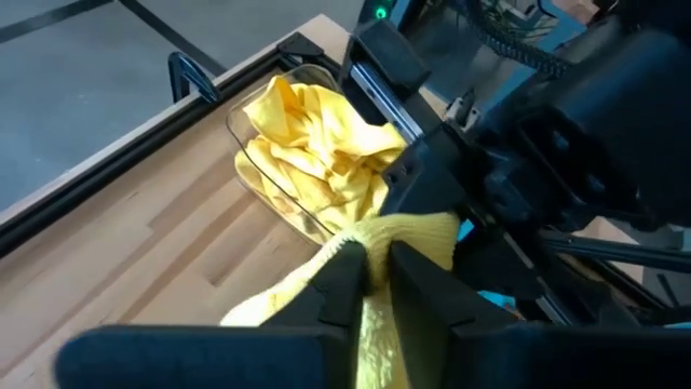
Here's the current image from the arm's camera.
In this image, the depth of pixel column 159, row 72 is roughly 1530 millimetres.
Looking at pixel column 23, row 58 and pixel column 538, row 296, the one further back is pixel column 23, row 58.
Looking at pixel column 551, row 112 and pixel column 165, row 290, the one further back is pixel column 165, row 290.
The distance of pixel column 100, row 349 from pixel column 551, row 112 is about 129 millimetres.
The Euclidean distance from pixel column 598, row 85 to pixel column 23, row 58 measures 1940 millimetres.
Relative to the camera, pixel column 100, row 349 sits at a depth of 34 millimetres.
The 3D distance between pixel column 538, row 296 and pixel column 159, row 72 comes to 1762 millimetres.
